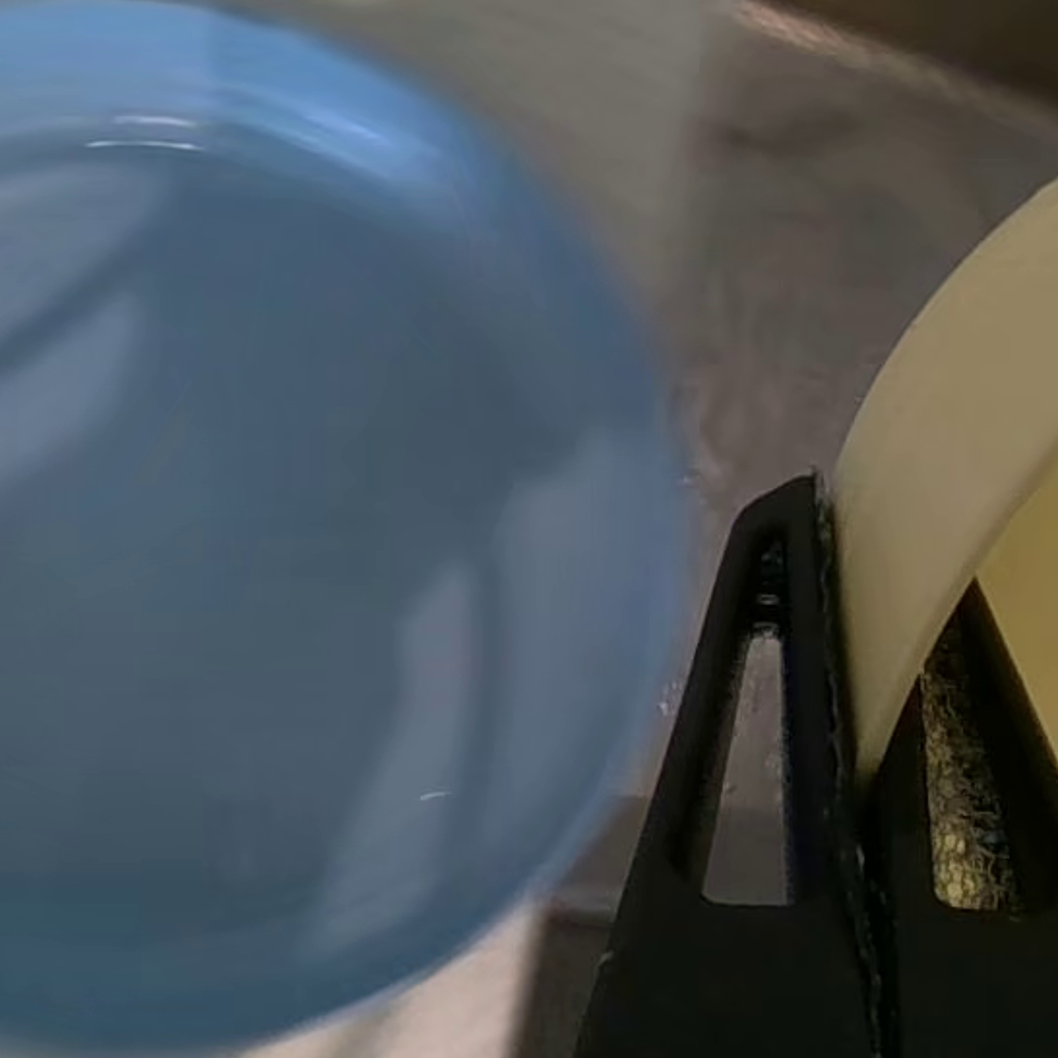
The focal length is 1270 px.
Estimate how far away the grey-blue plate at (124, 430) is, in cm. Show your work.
True size ~ 20.9 cm
Edges: (70, 1043), (162, 1)
Apparent size = sqrt((162 - 70)**2 + (1043 - 1)**2) = 1046 px
Distance from the camera = focal length * true size / apparent size = 1270 * 20.9 / 1046 = 25.4 cm
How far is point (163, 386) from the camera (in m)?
0.26
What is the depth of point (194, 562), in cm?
26.4
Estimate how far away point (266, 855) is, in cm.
27.9
